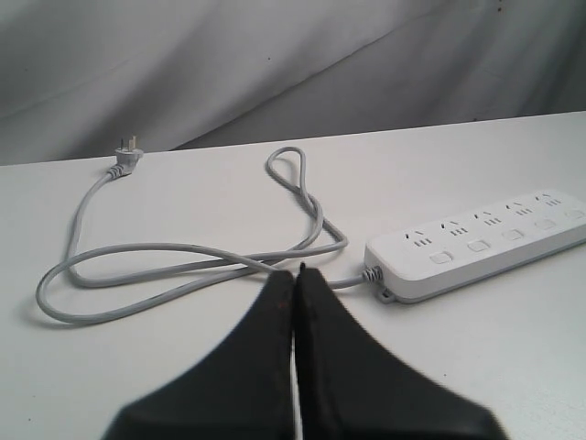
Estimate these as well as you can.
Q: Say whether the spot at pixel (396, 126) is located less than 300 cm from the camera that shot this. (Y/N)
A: Y
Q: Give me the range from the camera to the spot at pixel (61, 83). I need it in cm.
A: 83.8 cm
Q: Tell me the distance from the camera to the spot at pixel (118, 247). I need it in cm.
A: 45.6 cm
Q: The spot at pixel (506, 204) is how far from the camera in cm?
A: 46.8 cm
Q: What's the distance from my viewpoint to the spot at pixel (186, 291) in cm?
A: 40.2 cm
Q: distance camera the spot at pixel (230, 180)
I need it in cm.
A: 58.9 cm
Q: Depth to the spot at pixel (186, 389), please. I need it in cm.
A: 6.4 cm
